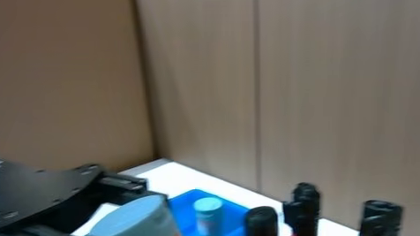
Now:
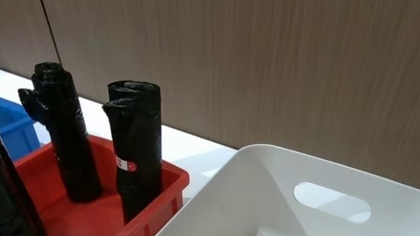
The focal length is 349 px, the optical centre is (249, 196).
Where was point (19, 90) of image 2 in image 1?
[281, 202]
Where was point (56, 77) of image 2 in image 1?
[312, 194]
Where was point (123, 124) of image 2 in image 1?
[375, 234]
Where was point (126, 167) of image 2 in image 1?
out of view
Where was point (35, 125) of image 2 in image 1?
hidden
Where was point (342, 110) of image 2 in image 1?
out of view
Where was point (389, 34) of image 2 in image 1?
out of view
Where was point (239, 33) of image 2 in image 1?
out of view
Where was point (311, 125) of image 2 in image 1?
out of view
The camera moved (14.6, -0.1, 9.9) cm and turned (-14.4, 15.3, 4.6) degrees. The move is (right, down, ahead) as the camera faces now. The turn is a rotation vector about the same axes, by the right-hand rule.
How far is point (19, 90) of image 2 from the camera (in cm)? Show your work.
In image 1: (281, 202)
Lens distortion: small
Corrected for the turn = (281, 202) rotated by (14.4, -15.3, -4.6) degrees = (183, 113)
Shift in x = 183 - 19 = 164 px
Pixels from centre = 183 - 249 = -66 px
Depth = (focal length × move right - pixels from centre × move ahead) / shift = (349 × 14.6 - (-66) × 9.9) / 164 = (5095.4 - (-653.4)) / 164 = 5748.8 / 164 = 35.1 cm
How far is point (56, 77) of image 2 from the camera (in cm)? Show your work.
In image 1: (312, 194)
Lens distortion: small
Corrected for the turn = (312, 194) rotated by (14.4, -15.3, -4.6) degrees = (214, 103)
Shift in x = 214 - 56 = 158 px
Pixels from centre = 214 - 249 = -35 px
Depth = (focal length × move right - pixels from centre × move ahead) / shift = (349 × 14.6 - (-35) × 9.9) / 158 = (5095.4 - (-346.5)) / 158 = 5441.9 / 158 = 34.4 cm
